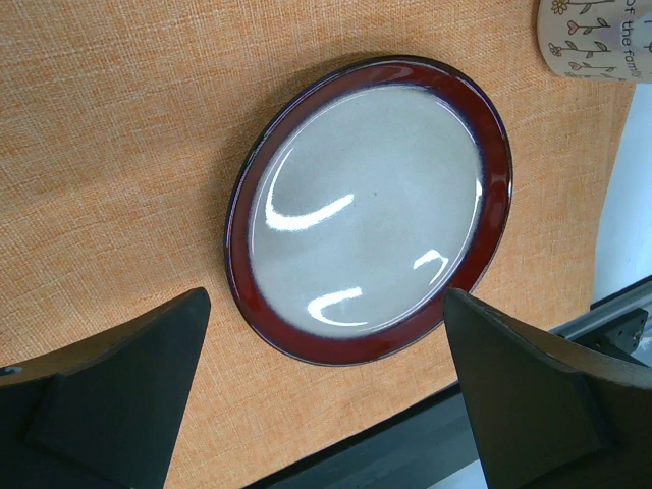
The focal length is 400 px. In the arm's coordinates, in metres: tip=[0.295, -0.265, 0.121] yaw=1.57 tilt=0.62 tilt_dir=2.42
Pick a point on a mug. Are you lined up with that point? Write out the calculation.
Mug: at (592, 40)
Where the gripper would land if lowered vertically: (256, 220)
Error right in the picture ≈ 0.197 m
Error up in the picture ≈ 0.092 m
Picture right, in the arm's axes = (cos(yaw), sin(yaw)) = (cos(1.57), sin(1.57)) = (0.001, 1.000)
Picture up, in the arm's axes = (-sin(yaw), cos(yaw)) = (-1.000, 0.001)
Move = error right × picture right + error up × picture up = 0.197 × (0.001, 1.000) + 0.092 × (-1.000, 0.001) = (-0.092, 0.197) m
Target = tip + move = (0.295, -0.265) + (-0.092, 0.197) = (0.203, -0.068) m
Length of the move = √((-0.092)² + 0.197²) = 0.217 m
Lined up (within 0.02 m)? 0.217 ≥ 0.02, so no
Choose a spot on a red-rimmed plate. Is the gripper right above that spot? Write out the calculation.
Red-rimmed plate: at (372, 194)
Where the gripper would land if lowered vertically: (256, 220)
Error right in the picture ≈ 0.074 m
Error up in the picture ≈ 0.006 m
Picture right, in the arm's axes = (cos(yaw), sin(yaw)) = (cos(1.57), sin(1.57)) = (0.001, 1.000)
Picture up, in the arm's axes = (-sin(yaw), cos(yaw)) = (-1.000, 0.001)
Move = error right × picture right + error up × picture up = 0.074 × (0.001, 1.000) + 0.006 × (-1.000, 0.001) = (-0.006, 0.074) m
Target = tip + move = (0.295, -0.265) + (-0.006, 0.074) = (0.289, -0.191) m
Length of the move = √((-0.006)² + 0.074²) = 0.074 m
Lined up (within 0.02 m)? 0.074 ≥ 0.02, so no
